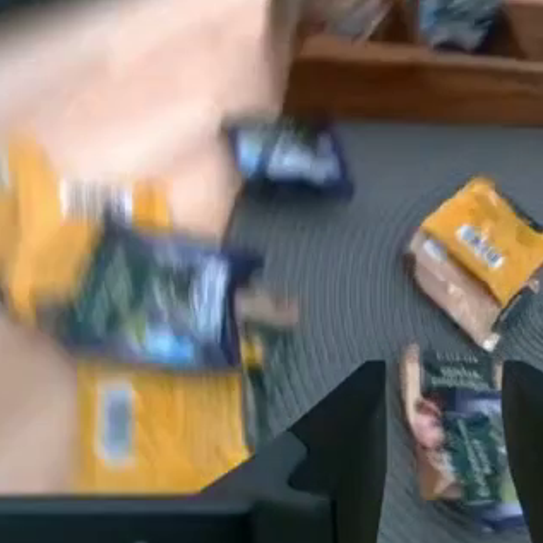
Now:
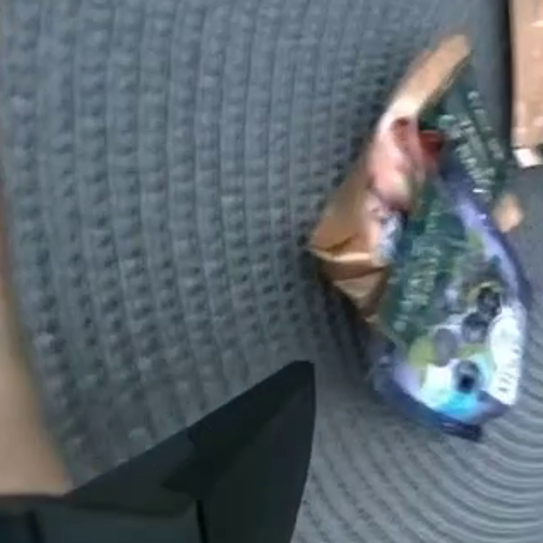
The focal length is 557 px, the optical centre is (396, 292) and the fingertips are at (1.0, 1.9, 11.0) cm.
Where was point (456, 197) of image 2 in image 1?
[468, 406]
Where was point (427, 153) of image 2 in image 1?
[438, 402]
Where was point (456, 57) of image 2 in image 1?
[417, 359]
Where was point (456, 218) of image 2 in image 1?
[476, 413]
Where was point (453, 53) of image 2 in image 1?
[414, 360]
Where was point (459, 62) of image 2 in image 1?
[420, 358]
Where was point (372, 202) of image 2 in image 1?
[430, 455]
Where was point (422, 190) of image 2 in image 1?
[447, 425]
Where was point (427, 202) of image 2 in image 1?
[454, 427]
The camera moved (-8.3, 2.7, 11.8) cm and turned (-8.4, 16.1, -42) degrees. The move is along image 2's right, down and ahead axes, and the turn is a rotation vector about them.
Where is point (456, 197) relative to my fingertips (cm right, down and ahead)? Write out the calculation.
In image 1: (468, 406)
Lens distortion: small
Corrected for the turn = (468, 406) rotated by (8.4, -16.1, 42) degrees = (258, 294)
Parallax in x = 258 - 456 = -198 px
Pixels from centre = 258 - 396 = -138 px
Depth = (focal length * move right - pixels from centre * move ahead) / parallax = (557 * (-8.3) - (-138) * 11.8) / (-198) = (-4623.1 - (-1628.4)) / (-198) = -2994.7 / (-198) = 15.1 cm
Right of the camera = (x - centre x) * depth / focal length = (456 - 396) * 15.1 / 557 = 1.6 cm
Down from the camera = (y - centre y) * depth / focal length = (197 - 292) * 15.1 / 557 = -2.6 cm
Offset = (right, down, depth) - fingertips = (1.6, -2.6, 15.1) - (1.0, 1.9, 11.0) = (0.6, -4.5, 4.1) cm
Would closing now pinch that exact spot? no
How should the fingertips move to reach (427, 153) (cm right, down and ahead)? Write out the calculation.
In image 1: (438, 402)
Lens distortion: small
Corrected for the turn = (438, 402) rotated by (8.4, -16.1, 42) degrees = (236, 272)
Parallax in x = 236 - 427 = -191 px
Pixels from centre = 236 - 396 = -160 px
Depth = (focal length * move right - pixels from centre * move ahead) / parallax = (557 * (-8.3) - (-160) * 11.8) / (-191) = (-4623.1 - (-1888)) / (-191) = -2735.1 / (-191) = 14.3 cm
Right of the camera = (x - centre x) * depth / focal length = (427 - 396) * 14.3 / 557 = 0.8 cm
Down from the camera = (y - centre y) * depth / focal length = (153 - 292) * 14.3 / 557 = -3.6 cm
Offset = (right, down, depth) - fingertips = (0.8, -3.6, 14.3) - (1.0, 1.9, 11.0) = (-0.2, -5.5, 3.3) cm
Would closing now pinch that exact spot? no
